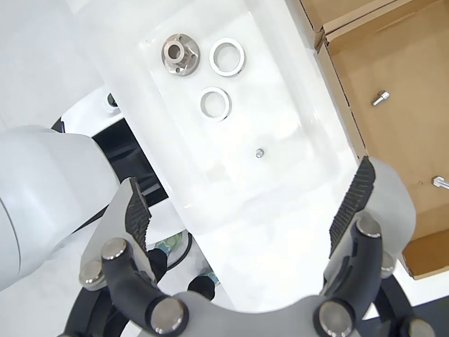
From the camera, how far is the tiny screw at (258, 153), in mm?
336 mm

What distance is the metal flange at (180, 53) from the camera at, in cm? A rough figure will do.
30 cm

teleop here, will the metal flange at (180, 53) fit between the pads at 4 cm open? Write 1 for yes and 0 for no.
0

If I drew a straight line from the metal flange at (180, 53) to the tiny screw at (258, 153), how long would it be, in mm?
174 mm

